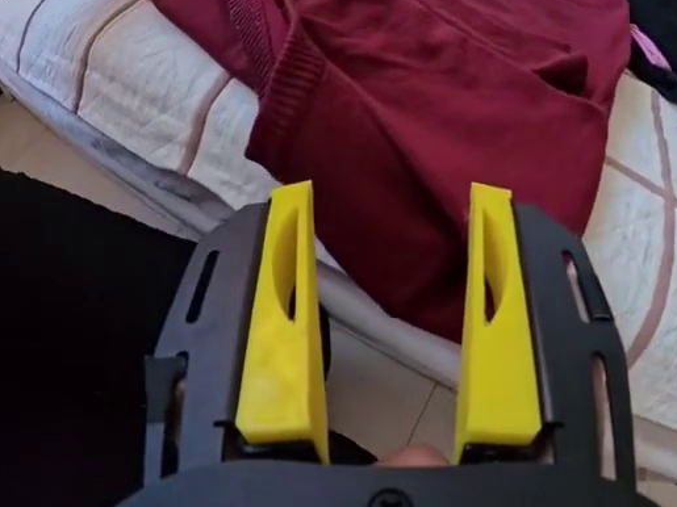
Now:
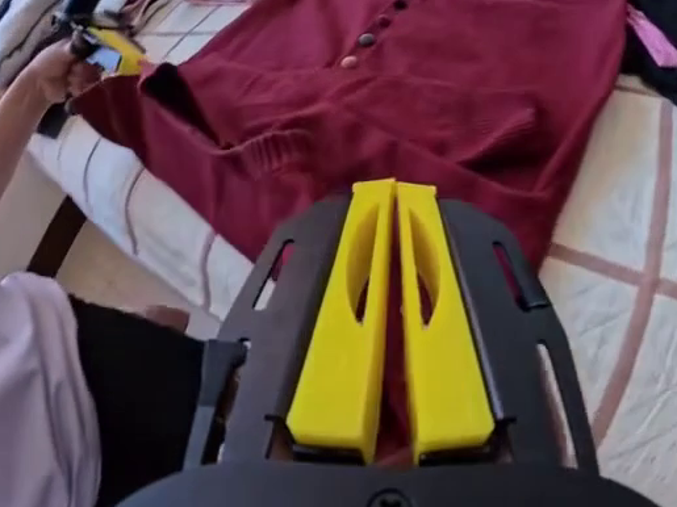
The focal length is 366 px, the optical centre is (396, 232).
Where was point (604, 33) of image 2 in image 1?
[613, 28]
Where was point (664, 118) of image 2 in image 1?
[654, 100]
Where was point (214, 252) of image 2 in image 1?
[224, 98]
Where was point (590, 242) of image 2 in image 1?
[626, 159]
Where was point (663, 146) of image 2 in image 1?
[656, 117]
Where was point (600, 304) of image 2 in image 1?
[641, 203]
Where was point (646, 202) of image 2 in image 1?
[653, 146]
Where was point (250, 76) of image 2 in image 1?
out of view
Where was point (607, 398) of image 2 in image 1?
[661, 277]
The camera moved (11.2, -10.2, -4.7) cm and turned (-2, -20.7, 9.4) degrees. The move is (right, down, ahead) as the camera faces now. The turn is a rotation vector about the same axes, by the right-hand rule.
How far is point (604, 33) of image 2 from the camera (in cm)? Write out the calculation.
Match in image 1: (613, 28)
Lens distortion: too large to triangulate
Depth ≈ 26.6 cm
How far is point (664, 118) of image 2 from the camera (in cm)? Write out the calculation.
Match in image 1: (654, 100)
Lens distortion: too large to triangulate
Depth ≈ 23.9 cm
